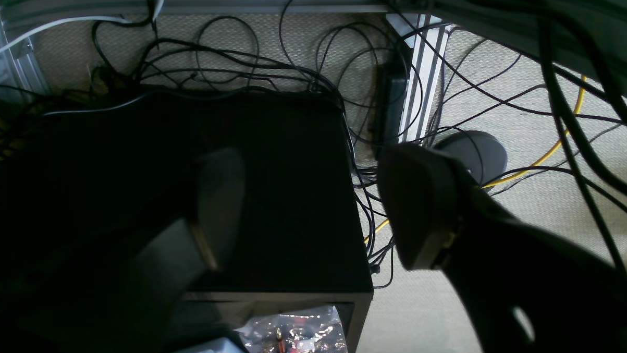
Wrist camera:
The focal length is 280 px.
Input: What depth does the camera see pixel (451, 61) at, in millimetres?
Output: around 625 mm
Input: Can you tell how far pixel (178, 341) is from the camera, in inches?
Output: around 11.0 in
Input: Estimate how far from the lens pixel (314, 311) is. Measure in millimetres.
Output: around 245 mm
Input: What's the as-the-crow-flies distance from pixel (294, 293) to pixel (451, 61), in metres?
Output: around 0.619 m
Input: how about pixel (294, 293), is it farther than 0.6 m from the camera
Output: nope
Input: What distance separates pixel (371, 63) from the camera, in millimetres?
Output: around 599 mm
